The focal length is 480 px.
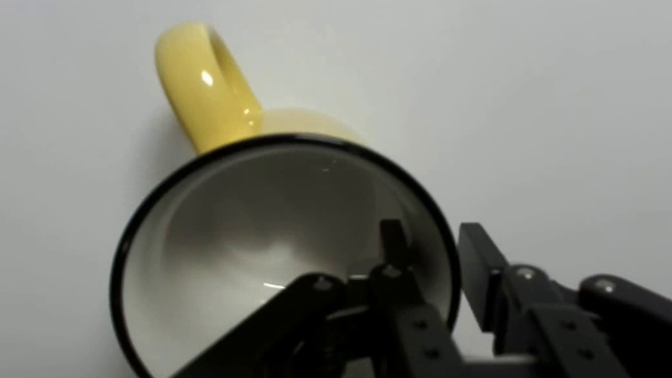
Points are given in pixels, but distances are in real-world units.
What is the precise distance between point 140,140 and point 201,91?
0.08m

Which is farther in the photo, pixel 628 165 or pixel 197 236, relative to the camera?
pixel 628 165

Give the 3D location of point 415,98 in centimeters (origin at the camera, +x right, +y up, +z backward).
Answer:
(3.4, 3.8, -20.3)

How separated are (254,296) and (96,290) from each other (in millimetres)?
78

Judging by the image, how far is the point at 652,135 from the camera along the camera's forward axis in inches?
8.62

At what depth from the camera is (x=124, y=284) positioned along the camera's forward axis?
135 mm

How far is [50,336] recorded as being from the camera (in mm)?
221

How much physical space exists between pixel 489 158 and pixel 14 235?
0.684 feet

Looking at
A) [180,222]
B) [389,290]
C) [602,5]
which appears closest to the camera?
[389,290]

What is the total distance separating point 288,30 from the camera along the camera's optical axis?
0.19 metres

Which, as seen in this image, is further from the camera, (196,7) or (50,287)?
(50,287)

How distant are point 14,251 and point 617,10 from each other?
0.28 meters

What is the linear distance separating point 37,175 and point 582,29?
0.23 meters

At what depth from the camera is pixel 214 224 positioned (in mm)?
192

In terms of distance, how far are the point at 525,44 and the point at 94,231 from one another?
0.659ft

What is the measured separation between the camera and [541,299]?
4.41 inches

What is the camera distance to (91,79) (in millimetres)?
188

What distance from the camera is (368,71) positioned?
19.7 centimetres

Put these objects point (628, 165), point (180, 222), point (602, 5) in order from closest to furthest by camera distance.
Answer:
point (180, 222)
point (602, 5)
point (628, 165)

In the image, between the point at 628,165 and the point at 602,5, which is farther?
the point at 628,165

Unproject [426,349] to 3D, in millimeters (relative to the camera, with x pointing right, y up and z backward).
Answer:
(17, -31, -89)

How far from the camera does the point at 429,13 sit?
0.19m

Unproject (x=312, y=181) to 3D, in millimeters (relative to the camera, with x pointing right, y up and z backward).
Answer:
(-10, 3, -198)
